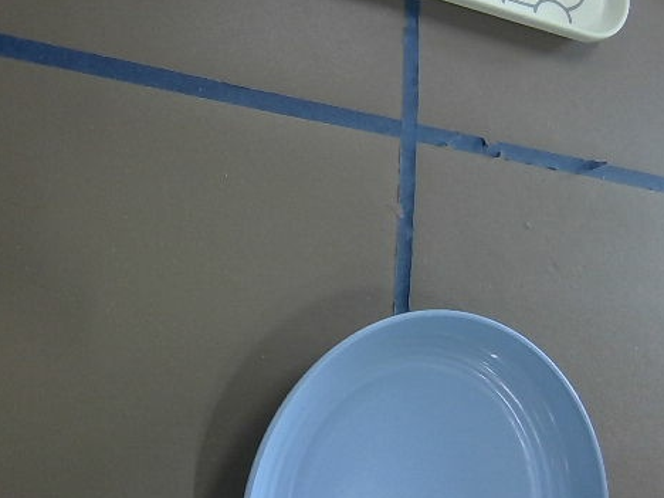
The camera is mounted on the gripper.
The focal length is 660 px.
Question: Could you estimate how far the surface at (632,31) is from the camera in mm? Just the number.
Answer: 441

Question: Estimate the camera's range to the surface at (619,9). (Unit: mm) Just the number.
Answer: 424

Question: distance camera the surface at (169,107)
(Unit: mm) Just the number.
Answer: 301

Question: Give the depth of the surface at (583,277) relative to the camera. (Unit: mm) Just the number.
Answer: 397

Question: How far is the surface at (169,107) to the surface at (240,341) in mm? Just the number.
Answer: 113

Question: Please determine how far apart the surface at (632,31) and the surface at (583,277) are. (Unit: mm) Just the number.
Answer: 168

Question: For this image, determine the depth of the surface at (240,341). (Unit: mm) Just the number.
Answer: 301

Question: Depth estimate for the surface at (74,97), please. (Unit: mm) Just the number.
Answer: 283

